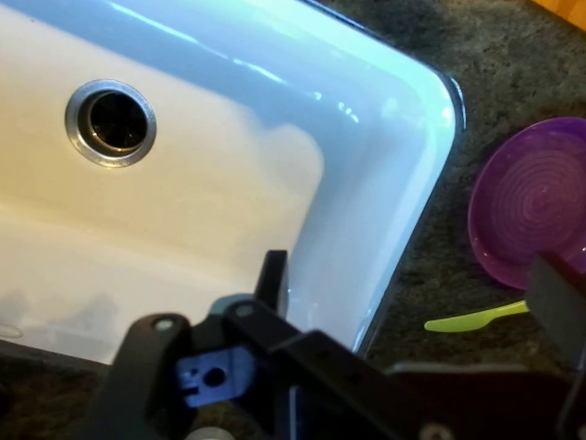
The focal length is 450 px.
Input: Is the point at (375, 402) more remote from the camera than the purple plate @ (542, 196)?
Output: no
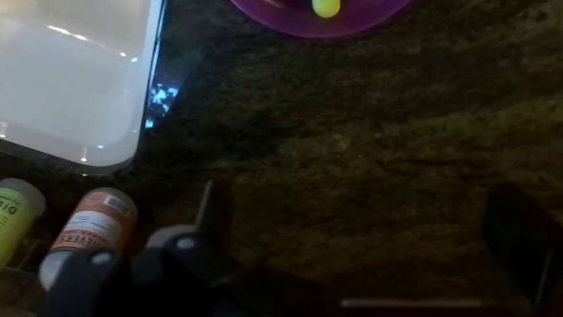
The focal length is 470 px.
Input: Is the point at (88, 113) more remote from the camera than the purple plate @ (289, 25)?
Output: yes
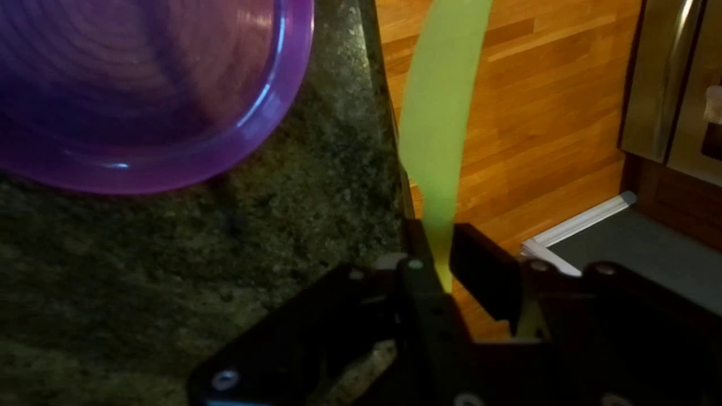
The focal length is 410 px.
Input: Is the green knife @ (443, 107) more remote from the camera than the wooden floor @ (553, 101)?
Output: no
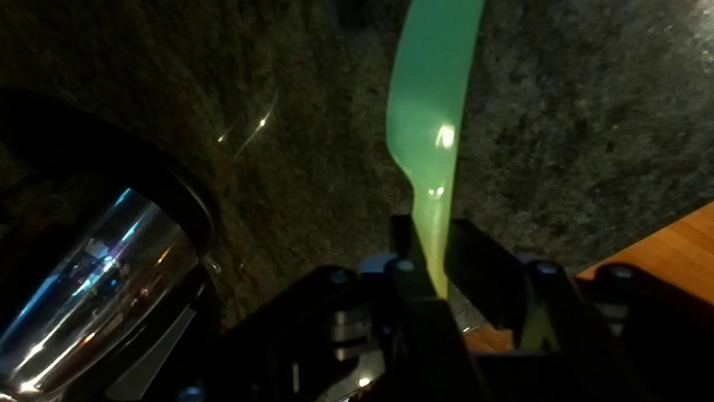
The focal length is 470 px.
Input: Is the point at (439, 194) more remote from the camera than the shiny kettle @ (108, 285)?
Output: no
